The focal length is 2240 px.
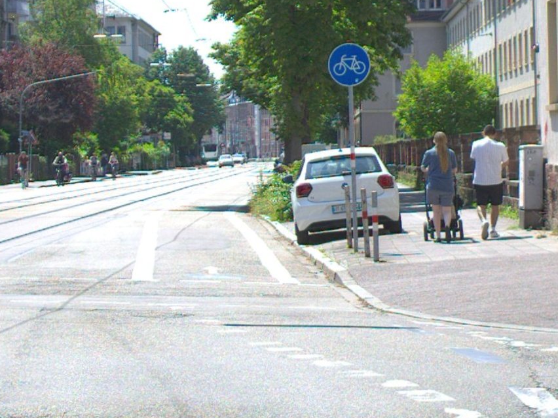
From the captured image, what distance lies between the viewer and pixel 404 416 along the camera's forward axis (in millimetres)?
12867

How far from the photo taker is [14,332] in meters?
18.7

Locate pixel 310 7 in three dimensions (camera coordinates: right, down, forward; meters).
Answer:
(0.75, -4.71, 52.70)

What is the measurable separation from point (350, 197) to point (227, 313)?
1440 centimetres

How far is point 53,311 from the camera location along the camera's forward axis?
21100mm

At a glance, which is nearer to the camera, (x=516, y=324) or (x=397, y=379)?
(x=397, y=379)

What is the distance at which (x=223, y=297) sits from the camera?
2357 cm

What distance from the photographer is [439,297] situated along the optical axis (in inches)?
924

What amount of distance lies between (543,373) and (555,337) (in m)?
3.58

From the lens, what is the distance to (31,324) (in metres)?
19.4

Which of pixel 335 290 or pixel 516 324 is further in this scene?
pixel 335 290

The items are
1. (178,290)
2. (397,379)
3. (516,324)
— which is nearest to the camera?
(397,379)

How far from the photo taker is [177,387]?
1415 centimetres

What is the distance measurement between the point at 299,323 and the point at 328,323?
11.7 inches

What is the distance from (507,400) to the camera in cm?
1362

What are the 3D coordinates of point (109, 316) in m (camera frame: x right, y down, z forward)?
(-1.54, 0.98, 20.47)

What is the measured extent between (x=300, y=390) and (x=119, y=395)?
47.4 inches

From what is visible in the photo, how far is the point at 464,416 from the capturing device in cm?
1280

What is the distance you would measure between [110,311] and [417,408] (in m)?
8.58

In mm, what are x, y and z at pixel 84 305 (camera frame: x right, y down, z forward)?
(-1911, 940, 22118)

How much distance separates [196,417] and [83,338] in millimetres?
5473

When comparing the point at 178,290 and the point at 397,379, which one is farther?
the point at 178,290

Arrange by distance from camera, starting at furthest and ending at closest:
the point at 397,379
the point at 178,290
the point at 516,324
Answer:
the point at 178,290, the point at 516,324, the point at 397,379
